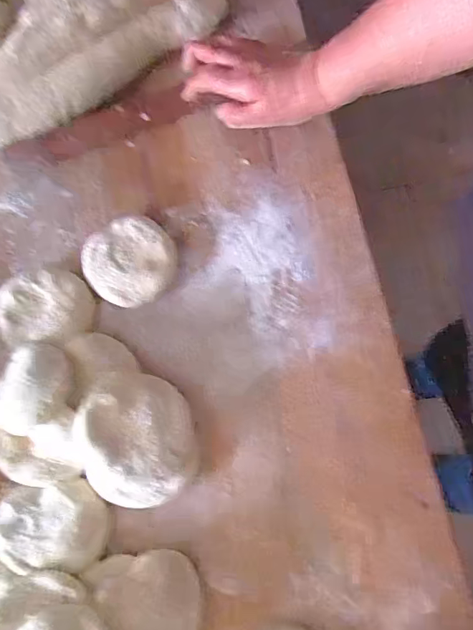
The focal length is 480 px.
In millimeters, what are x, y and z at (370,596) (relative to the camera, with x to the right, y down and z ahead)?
(119, 251, 428)

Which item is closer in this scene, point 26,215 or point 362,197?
point 26,215

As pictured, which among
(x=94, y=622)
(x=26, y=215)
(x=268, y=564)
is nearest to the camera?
(x=94, y=622)

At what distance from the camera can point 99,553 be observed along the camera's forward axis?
17.10 inches

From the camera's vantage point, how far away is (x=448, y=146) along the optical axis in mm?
1280

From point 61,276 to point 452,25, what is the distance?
16.59 inches

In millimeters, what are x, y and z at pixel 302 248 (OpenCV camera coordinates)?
(72, -72, 519)

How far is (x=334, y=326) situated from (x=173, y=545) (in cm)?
26.1

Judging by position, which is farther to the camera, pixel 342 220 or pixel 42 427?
pixel 342 220

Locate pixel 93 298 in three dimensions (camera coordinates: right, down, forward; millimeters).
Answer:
(-149, -17, 503)

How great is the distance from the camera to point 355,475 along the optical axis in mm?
452

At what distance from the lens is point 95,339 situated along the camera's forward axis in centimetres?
48.4

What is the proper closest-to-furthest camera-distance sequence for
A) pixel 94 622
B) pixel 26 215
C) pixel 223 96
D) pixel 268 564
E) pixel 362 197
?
pixel 94 622
pixel 268 564
pixel 223 96
pixel 26 215
pixel 362 197

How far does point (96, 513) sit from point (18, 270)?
26.4 cm

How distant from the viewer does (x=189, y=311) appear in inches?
19.73

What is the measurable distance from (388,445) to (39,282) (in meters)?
0.385

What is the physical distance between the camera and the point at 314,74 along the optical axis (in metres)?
0.452

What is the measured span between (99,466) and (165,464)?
6.0cm

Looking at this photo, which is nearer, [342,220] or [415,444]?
[415,444]

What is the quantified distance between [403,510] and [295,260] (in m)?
0.264

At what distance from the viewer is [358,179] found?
1326 millimetres

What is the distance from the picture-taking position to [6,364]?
0.473 metres

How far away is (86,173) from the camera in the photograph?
1.777 ft
